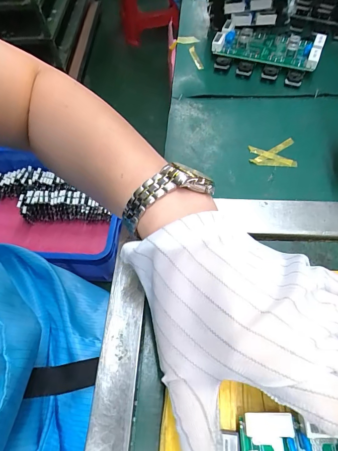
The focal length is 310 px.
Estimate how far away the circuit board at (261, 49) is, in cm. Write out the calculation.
Endpoints: (213, 38), (321, 54)
Real span ≈ 11.6 cm
Span in the image = √((321 - 213)² + (54 - 38)²) = 109 px
Depth = focal length · real span / span in the image = 310 · 11.6 / 109 = 33.0 cm
